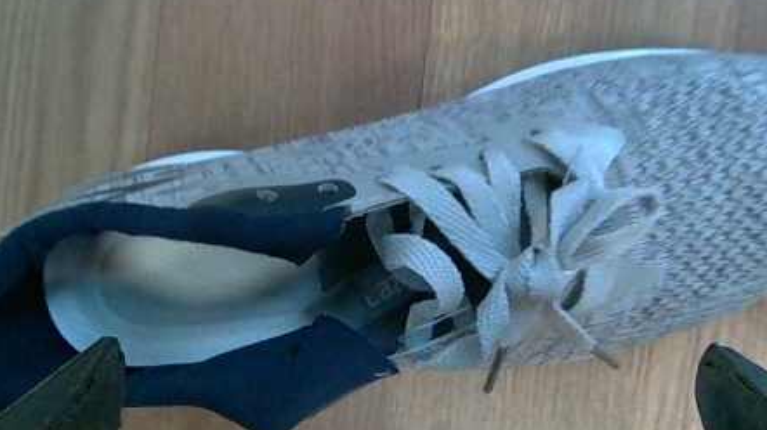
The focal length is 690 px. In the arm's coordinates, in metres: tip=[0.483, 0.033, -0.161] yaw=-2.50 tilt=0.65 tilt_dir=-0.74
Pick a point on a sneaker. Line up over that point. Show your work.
Sneaker: pixel (599, 203)
Where the gripper would land: (425, 334)
Error right in the image ~ 0.039 m
Error up in the image ~ 0.031 m
Image right, in the arm's axes = (cos(yaw), sin(yaw)) = (cos(-2.50), sin(-2.50)) = (-0.801, -0.598)
Image up, in the arm's axes = (-sin(yaw), cos(yaw)) = (0.598, -0.801)
Move = error right * image right + error up * image up = 0.039 * (-0.801, -0.598) + 0.031 * (0.598, -0.801) = (-0.013, -0.048) m
New position = tip + move = (0.483, 0.033) + (-0.013, -0.048) = (0.470, -0.015) m
Distance to move = sqrt((-0.013)**2 + (-0.048)**2) = 0.050 m
Lined up before the move (within 0.02 m)? 0.050 >= 0.02, so no
